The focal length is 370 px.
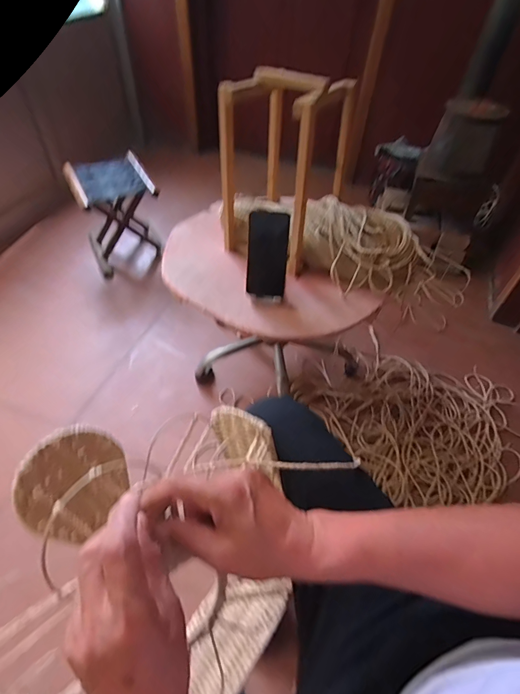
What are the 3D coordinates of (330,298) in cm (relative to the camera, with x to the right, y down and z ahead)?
(14.5, -10.0, 77.1)

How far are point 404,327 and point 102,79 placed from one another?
1.77 m

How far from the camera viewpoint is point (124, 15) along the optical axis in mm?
1599

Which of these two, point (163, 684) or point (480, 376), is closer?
point (163, 684)

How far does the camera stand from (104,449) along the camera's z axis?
424 millimetres

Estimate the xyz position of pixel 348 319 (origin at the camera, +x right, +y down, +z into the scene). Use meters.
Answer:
(0.171, -0.053, 0.723)

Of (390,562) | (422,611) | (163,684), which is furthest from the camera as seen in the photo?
(422,611)

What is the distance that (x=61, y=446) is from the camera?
15.49 inches

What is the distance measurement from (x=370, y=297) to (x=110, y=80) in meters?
1.78

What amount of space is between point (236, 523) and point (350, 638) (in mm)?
215

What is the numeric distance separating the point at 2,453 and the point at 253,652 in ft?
2.60

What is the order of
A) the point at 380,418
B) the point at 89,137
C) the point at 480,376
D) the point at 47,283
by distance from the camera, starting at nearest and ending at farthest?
the point at 380,418 → the point at 480,376 → the point at 47,283 → the point at 89,137

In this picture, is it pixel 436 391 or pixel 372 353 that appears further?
pixel 372 353

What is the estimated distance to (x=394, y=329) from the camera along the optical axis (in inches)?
49.56

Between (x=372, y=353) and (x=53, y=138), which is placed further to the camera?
(x=53, y=138)

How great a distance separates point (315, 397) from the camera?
3.438 feet

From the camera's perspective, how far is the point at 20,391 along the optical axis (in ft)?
3.48

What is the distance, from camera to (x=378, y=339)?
50.32 inches

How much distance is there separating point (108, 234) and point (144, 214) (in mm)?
227

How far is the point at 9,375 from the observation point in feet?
3.58

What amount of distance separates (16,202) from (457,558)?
1828 millimetres

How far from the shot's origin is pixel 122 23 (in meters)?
1.62

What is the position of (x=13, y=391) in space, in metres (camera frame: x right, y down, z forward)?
(-0.696, 0.126, 1.057)
